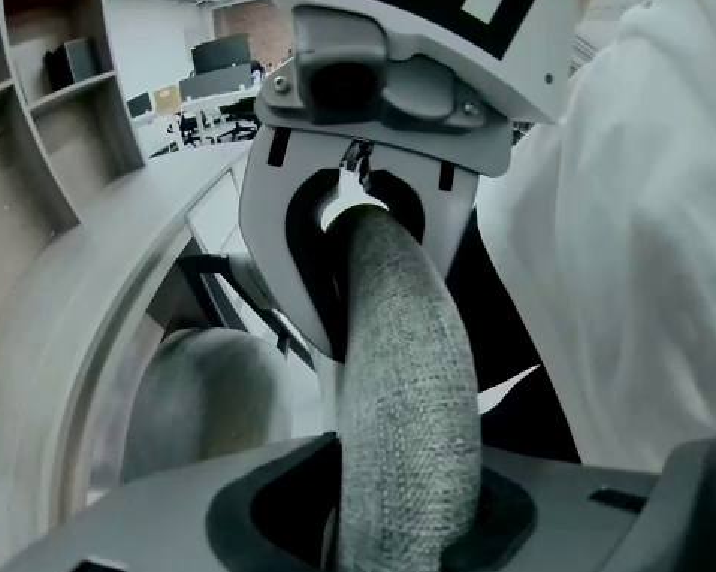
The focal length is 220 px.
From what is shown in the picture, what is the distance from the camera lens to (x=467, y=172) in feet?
0.324

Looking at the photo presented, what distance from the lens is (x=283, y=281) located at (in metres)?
0.105

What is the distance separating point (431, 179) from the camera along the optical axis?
10.1cm

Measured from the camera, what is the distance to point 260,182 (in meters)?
0.098

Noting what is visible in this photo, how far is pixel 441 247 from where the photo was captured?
103 mm

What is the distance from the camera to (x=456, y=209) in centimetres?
10.1

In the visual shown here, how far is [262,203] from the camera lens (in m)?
0.099

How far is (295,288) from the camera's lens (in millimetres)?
106
